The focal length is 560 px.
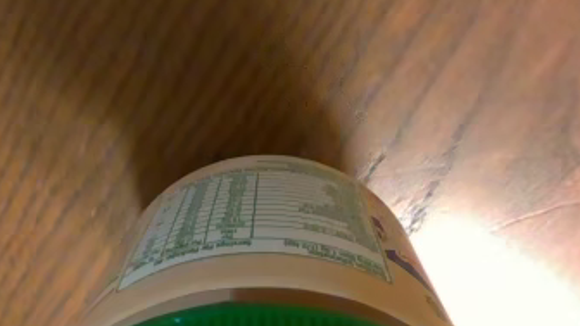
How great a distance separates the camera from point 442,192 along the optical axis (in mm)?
148

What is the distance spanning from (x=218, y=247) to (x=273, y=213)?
13 millimetres

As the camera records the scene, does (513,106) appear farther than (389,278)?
Yes

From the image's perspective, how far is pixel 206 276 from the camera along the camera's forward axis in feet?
0.233

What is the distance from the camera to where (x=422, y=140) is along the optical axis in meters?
0.144

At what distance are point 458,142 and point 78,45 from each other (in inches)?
3.78

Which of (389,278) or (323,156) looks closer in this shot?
(389,278)

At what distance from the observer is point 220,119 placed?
0.459ft

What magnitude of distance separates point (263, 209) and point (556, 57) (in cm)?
9.1

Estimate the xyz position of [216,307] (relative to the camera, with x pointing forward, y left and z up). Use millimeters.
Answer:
(65, 9, -17)

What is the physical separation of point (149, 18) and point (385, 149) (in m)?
0.066

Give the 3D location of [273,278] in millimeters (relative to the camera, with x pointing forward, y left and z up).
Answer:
(70, 2, -15)

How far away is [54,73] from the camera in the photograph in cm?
13.5

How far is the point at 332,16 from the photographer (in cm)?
13.4

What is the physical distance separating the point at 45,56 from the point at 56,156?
0.082 ft

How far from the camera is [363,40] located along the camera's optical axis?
0.136m

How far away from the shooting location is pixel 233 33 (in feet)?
0.441

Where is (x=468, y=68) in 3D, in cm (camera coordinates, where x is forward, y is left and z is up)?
(13.9, -4.2, 2.2)

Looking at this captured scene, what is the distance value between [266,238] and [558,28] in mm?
97

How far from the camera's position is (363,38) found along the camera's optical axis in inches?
5.36
